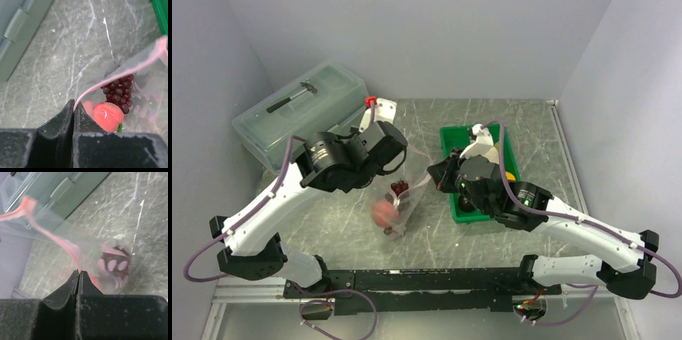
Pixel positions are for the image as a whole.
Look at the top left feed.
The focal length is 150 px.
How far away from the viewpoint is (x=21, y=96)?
0.538 metres

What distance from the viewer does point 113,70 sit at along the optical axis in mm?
482

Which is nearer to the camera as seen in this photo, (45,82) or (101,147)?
(101,147)

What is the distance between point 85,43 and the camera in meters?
0.505

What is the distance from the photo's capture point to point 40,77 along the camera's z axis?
1.733ft

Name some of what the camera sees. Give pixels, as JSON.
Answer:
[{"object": "zipper", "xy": [143, 63]}, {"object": "grapes", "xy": [118, 88]}, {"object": "peach", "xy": [107, 115]}]

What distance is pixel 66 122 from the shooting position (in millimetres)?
90

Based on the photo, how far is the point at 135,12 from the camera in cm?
48.0

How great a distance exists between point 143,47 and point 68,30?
0.254 m

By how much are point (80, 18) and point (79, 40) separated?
0.077 m

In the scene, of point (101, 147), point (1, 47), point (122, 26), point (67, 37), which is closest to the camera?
point (101, 147)

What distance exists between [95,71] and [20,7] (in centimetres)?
28.6

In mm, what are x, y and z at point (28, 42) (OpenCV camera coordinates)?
(-196, -147, 530)

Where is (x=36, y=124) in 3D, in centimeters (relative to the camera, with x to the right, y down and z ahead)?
(-16.5, 13.9, 52.0)

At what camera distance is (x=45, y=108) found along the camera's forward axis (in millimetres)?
518

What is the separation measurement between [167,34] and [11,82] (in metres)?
0.524

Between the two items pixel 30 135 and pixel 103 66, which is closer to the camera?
pixel 30 135

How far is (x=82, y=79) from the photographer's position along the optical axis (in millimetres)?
500
